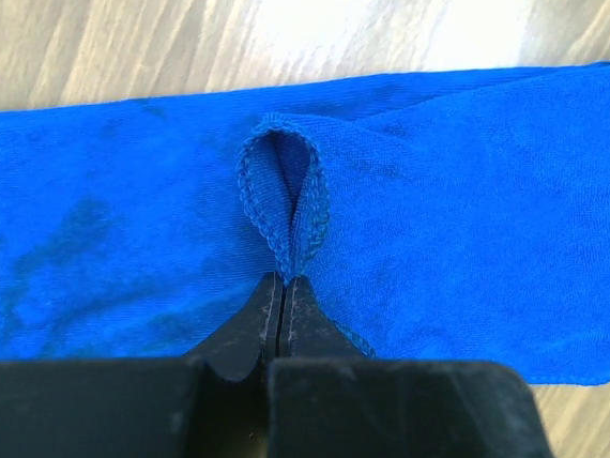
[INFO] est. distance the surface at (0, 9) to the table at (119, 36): 5 cm
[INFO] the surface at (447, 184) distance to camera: 18 cm
